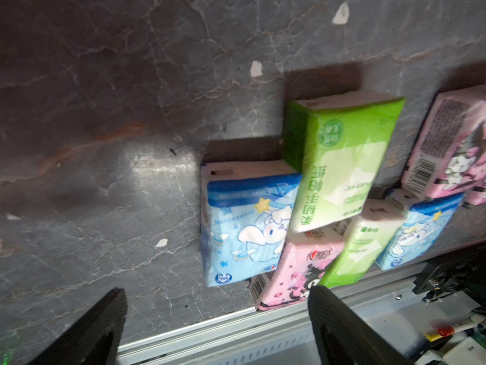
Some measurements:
Reading the image from right to left, which do you come to first, the pale blue pocket tissue pack located at column 249, row 192 or the green pack located at column 338, row 128?
a) the green pack
b) the pale blue pocket tissue pack
a)

From the camera's view, the space between the green pack located at column 338, row 128 and the pale blue pocket tissue pack located at column 249, row 192 lies on which side of the pale blue pocket tissue pack located at column 249, row 192, left or right?
a) left
b) right
b)

